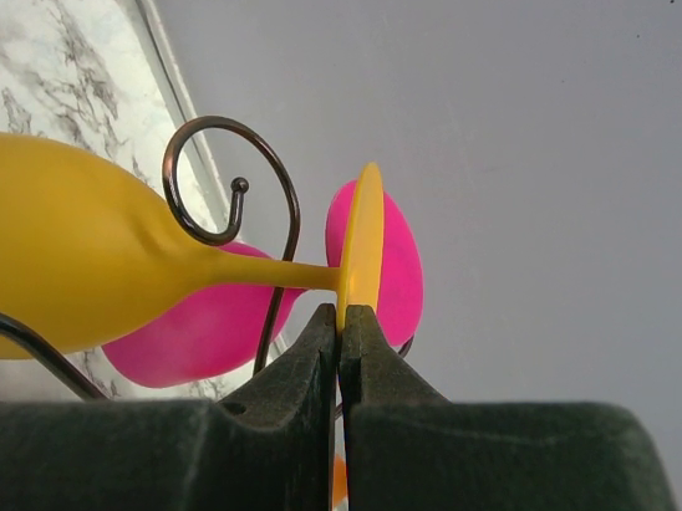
In three-dimensional space, how far apart are the point at column 498, row 318 and the point at column 504, row 71?
1. 132 mm
2. 254 mm
2. 254 mm

Depth of the point at column 671, row 41 from the viewer?
1. 370 mm
2. 192 mm
3. 716 mm
1. 370 mm

Is the point at column 508, row 433 less than 50 mm from the camera?
1. Yes
2. No
1. Yes

Please tell me the depth of the point at column 317, row 40 as seen from the camera.
1. 260 mm
2. 506 mm
2. 506 mm

how about the point at column 504, row 71, is it farther than 1000 mm from the camera
1. No
2. Yes
1. No

